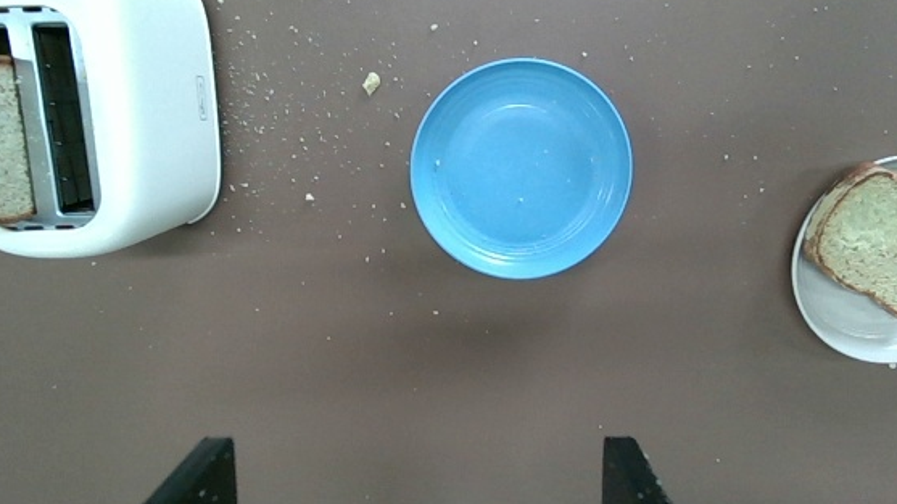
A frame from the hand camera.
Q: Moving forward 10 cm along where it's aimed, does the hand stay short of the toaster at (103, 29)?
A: Yes.
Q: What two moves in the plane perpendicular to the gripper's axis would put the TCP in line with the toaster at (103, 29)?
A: You'd move 22.7 cm left and 16.3 cm up.
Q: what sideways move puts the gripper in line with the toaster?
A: Probably 22.7 cm left.
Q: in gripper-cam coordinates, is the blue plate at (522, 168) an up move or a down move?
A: Nudge it up.
